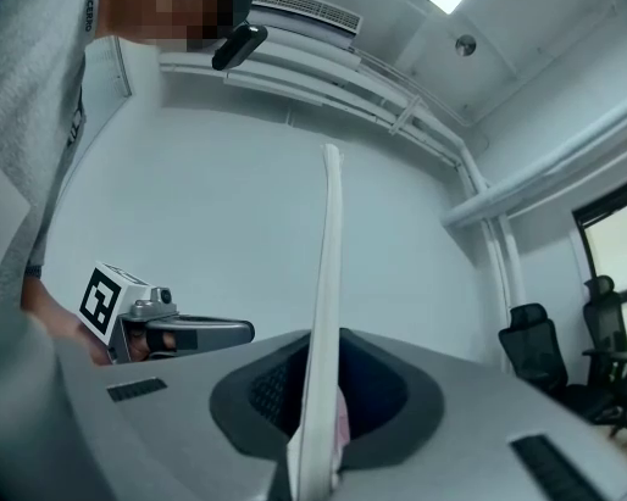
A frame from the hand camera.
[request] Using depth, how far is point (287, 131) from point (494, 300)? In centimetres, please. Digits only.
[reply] 250.4
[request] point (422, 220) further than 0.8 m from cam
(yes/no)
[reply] Yes
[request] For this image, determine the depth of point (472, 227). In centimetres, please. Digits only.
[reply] 161.2
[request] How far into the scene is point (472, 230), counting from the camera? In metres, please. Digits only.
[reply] 1.612
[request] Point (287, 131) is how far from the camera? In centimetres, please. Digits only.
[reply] 127.1
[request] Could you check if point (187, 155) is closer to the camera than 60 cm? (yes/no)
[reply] No
